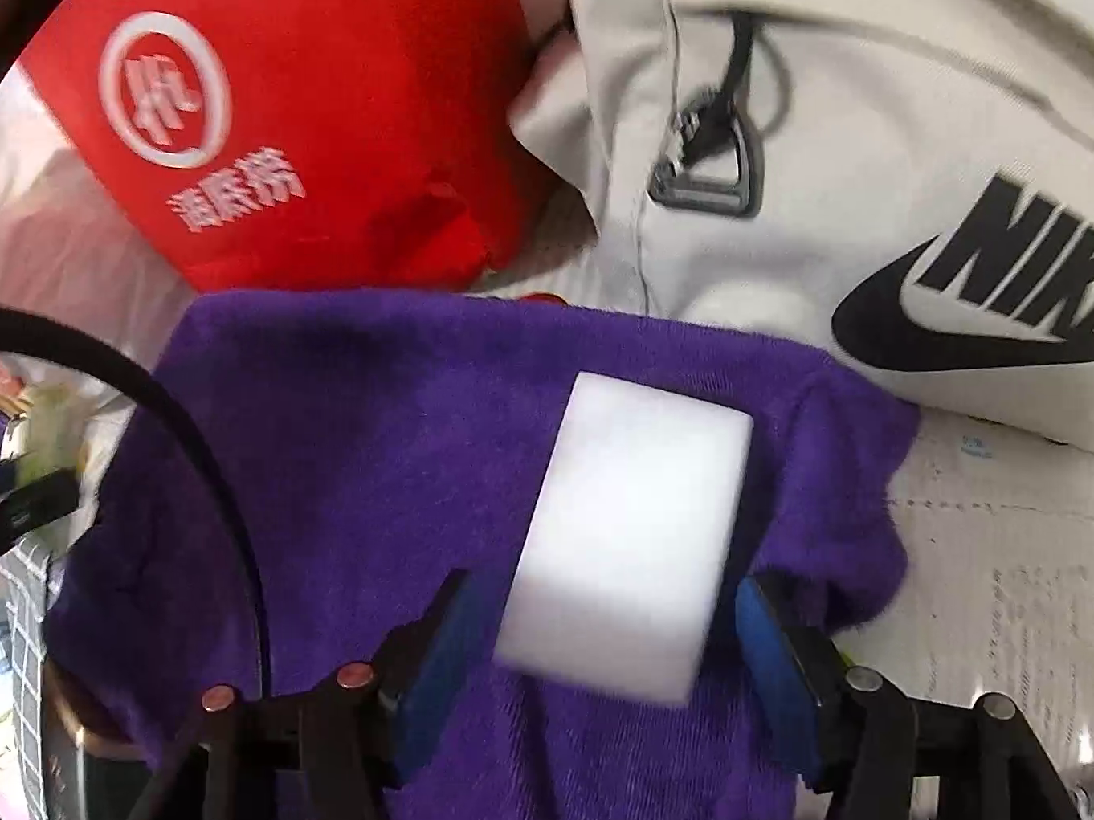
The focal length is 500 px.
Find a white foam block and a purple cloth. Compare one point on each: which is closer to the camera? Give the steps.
White foam block: pixel (614, 589), depth ≈ 11.7 cm
Purple cloth: pixel (378, 430), depth ≈ 18.2 cm
Compare the depths: 11.7 < 18.2
Answer: white foam block
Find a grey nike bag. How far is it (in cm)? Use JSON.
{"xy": [815, 126], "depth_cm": 10.1}
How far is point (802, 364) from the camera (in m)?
0.140
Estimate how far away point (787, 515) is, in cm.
12.4
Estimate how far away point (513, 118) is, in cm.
15.4
